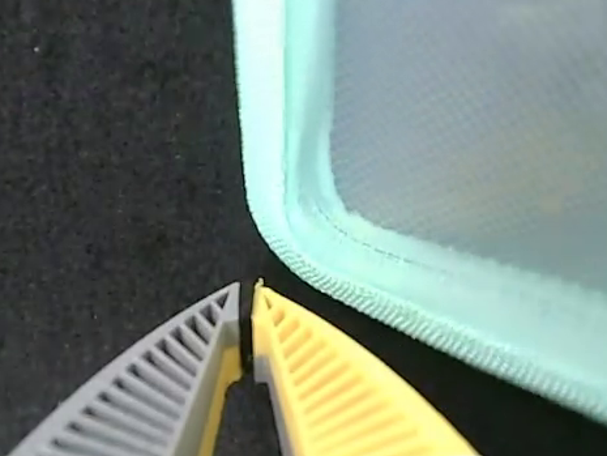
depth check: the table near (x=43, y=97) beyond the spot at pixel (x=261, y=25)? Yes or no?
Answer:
Yes.
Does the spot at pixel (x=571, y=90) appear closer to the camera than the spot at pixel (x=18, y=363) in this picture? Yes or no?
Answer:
Yes.
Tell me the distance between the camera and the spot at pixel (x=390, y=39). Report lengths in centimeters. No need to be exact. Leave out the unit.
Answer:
16
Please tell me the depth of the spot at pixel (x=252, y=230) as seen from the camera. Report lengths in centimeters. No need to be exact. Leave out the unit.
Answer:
17
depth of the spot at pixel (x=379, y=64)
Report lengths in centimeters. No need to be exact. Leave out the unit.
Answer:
16
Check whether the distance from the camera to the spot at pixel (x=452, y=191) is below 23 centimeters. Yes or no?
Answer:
Yes.
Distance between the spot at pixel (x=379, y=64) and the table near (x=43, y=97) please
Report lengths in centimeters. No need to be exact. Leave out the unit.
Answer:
11
